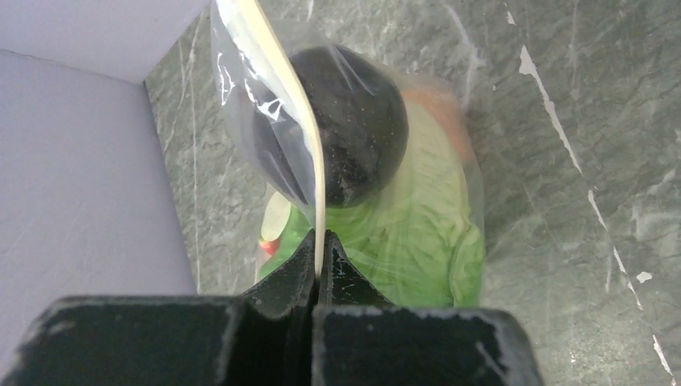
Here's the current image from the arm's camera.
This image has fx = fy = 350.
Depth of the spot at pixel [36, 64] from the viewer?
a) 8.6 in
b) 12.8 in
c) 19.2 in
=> c)
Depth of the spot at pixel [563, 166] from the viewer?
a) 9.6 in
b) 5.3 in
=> a)
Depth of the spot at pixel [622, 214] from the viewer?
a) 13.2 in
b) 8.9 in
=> b)
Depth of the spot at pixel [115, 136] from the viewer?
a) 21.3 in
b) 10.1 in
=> a)
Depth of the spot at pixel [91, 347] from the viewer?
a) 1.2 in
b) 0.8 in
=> a)
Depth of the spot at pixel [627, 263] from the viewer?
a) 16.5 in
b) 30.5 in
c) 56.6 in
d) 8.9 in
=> d)
